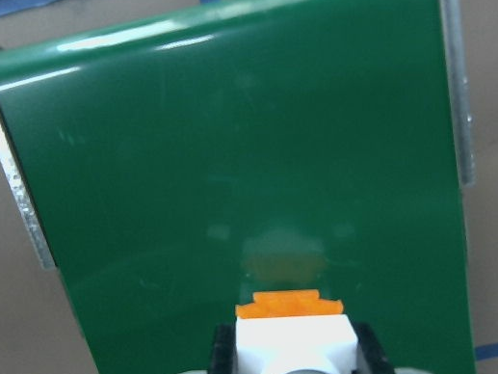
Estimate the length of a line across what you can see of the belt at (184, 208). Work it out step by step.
Physical span ≈ 16.0 cm
Edge pixels: (27, 226), (469, 176)
Apparent span = √((469 − 27)² + (226 − 176)²) = 445 px
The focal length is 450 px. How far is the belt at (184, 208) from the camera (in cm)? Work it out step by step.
Distance = focal length × physical span / apparent span = 450 × 16.0 / 445 = 16.2 cm
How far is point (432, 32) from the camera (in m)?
0.144
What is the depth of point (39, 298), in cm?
25.1
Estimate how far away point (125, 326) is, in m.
0.173
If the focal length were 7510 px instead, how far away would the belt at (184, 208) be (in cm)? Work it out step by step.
Distance = focal length × physical span / apparent span = 7510 × 16.0 / 445 = 270.0 cm
